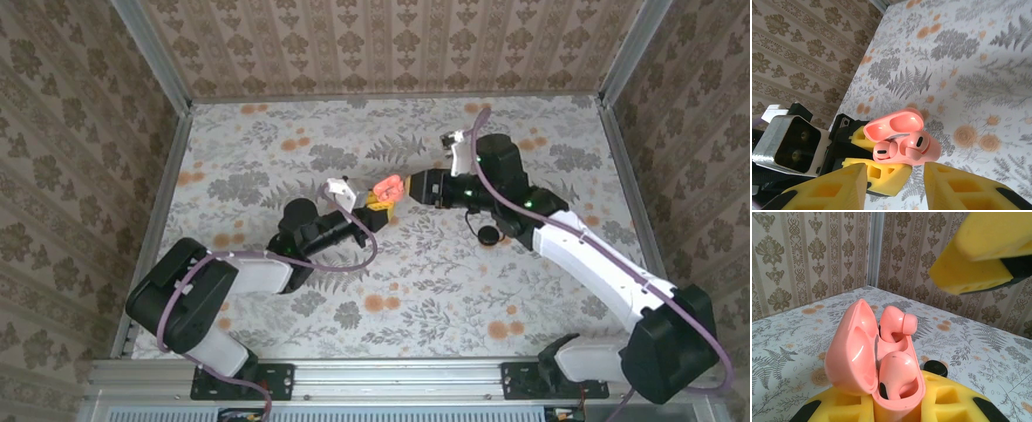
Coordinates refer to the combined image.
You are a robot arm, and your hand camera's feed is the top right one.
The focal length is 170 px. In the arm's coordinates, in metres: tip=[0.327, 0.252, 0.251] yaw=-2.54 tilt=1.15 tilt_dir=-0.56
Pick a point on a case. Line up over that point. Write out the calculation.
Case: at (896, 124)
Spot straight below the gripper: (1002, 192)
Offset right in the image ≈ -0.019 m
Offset up in the image ≈ 0.042 m
Image right, in the arm's axes = (cos(yaw), sin(yaw)) = (cos(-2.54), sin(-2.54)) = (-0.824, -0.566)
Image up, in the arm's axes = (-sin(yaw), cos(yaw)) = (0.566, -0.824)
Move = offset right × image right + offset up × image up = -0.019 × (-0.824, -0.566) + 0.042 × (0.566, -0.824) = (0.039, -0.024) m
Goal = tip + move = (0.327, 0.252) + (0.039, -0.024) = (0.366, 0.228) m
Length of the move = √(0.039² + (-0.024)²) = 0.046 m
Lined up before the move (within 0.02 m)? 0.046 ≥ 0.02, so no
